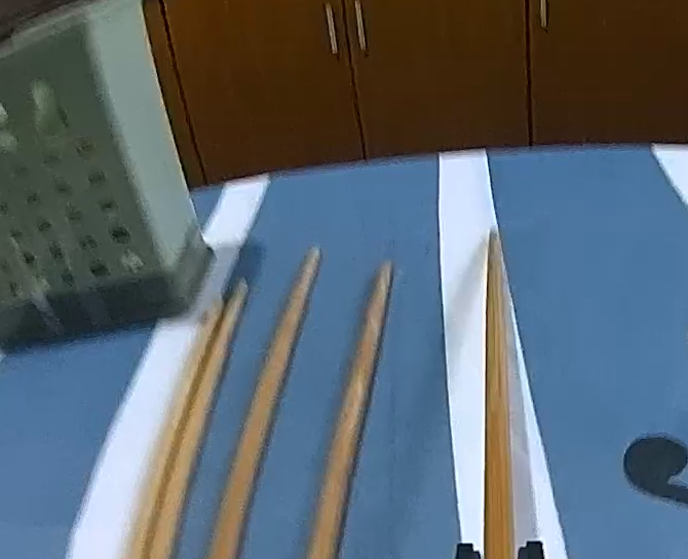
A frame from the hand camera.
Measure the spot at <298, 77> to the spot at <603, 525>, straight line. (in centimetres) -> 130.5
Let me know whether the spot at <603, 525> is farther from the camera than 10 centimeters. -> yes
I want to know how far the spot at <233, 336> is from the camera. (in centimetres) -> 26.7
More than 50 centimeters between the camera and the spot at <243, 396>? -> no
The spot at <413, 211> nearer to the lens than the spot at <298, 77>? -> yes
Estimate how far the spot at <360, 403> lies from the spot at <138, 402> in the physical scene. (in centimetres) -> 9.6
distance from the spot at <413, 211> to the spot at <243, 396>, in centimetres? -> 14.1
